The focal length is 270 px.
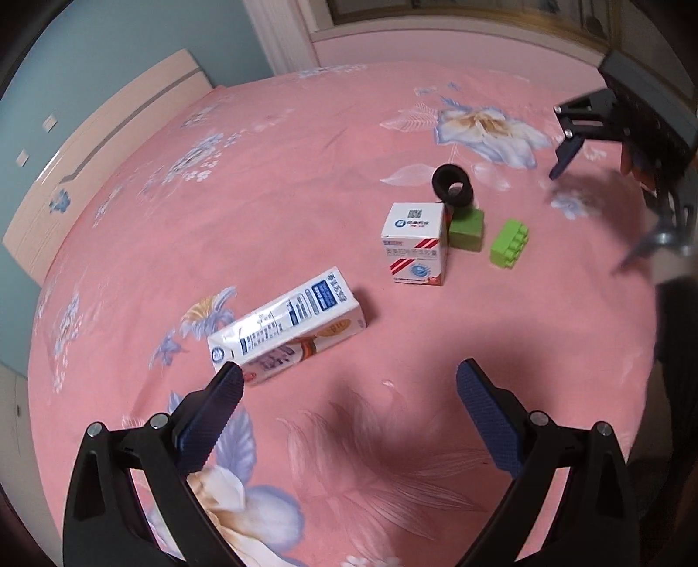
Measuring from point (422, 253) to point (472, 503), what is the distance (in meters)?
0.182

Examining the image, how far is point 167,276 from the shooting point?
31.4 cm

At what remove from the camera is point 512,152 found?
0.896ft

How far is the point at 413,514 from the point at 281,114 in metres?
0.728

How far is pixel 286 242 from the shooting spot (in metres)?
0.281

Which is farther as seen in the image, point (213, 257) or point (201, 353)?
point (213, 257)

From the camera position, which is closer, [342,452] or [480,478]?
[480,478]

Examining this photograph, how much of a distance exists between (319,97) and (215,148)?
0.951 ft

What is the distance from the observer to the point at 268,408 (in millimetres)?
192

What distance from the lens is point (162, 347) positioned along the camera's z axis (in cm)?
23.5

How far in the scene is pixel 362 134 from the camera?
0.366 m

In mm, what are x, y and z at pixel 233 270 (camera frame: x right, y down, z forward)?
(-133, -22, 277)

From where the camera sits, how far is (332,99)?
49.9 cm

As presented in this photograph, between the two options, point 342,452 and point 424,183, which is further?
point 424,183

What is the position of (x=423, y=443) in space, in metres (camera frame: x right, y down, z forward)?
(0.048, 0.102, 0.153)

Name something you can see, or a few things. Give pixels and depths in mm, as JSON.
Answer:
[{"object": "small white medicine box", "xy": [417, 244], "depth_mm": 187}, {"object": "pink floral bed", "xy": [262, 183], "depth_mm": 366}, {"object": "green cube", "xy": [468, 229], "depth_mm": 211}, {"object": "milk carton", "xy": [288, 327], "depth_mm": 179}]

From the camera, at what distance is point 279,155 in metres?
0.399

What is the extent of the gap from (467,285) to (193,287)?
11.71 inches
